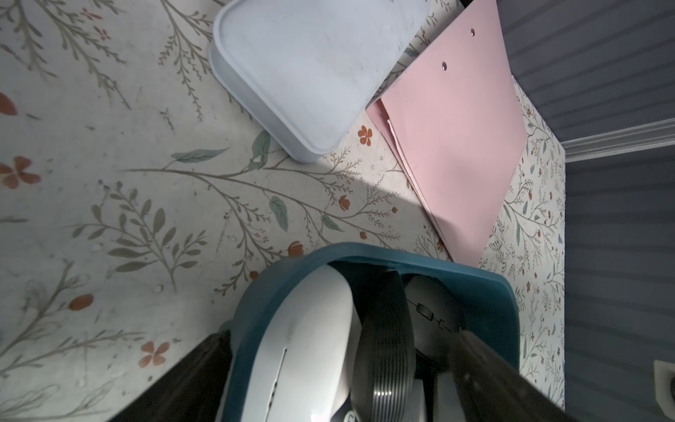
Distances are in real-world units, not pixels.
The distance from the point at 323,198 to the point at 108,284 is 12 centimeters.
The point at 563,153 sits 55 centimeters from the camera.
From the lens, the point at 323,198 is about 18 centimeters away.
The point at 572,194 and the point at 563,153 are 11 centimeters apart.
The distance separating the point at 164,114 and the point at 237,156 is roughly 4 centimeters.
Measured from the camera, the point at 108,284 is 11 centimeters away.
